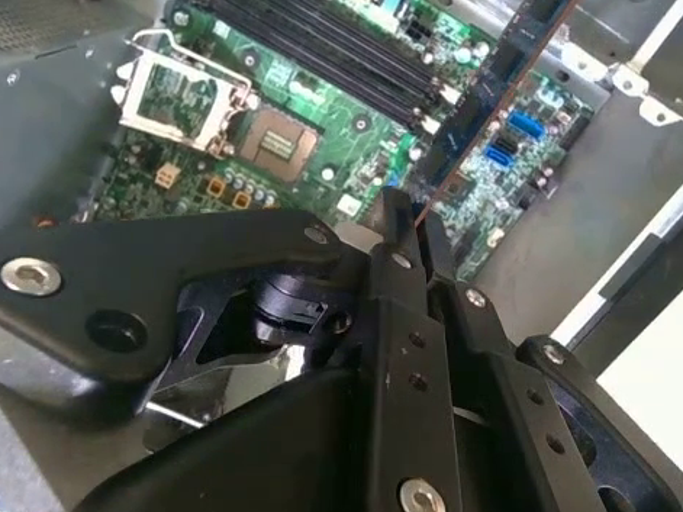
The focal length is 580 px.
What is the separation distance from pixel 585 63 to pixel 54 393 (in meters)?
0.190

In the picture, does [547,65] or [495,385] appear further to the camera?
[547,65]

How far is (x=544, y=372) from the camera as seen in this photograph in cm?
10.6

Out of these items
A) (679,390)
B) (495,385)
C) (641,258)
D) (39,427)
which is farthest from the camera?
(679,390)

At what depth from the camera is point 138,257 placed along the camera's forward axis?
0.085 meters

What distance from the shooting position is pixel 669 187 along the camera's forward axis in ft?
0.809

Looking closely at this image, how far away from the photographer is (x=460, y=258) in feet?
1.275

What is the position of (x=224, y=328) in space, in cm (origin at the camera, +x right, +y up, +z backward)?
(-2.1, -1.3, -10.4)

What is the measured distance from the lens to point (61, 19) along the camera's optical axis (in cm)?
28.0

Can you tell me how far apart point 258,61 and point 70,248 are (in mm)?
282

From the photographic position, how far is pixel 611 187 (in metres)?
0.289

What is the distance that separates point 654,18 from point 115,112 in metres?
0.328

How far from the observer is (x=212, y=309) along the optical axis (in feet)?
0.311

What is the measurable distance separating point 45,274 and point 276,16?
0.924 feet

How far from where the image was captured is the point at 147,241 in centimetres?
8.8

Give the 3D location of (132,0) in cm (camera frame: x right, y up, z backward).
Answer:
(-12.1, 14.9, -33.8)

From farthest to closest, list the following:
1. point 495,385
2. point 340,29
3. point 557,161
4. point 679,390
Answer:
1. point 679,390
2. point 557,161
3. point 340,29
4. point 495,385

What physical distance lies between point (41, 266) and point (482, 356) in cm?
6.8

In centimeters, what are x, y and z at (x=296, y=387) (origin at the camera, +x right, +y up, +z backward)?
(-0.6, -1.9, -8.2)

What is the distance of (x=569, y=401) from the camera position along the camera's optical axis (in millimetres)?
102

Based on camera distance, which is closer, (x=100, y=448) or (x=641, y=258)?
(x=100, y=448)

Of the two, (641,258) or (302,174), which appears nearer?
(641,258)
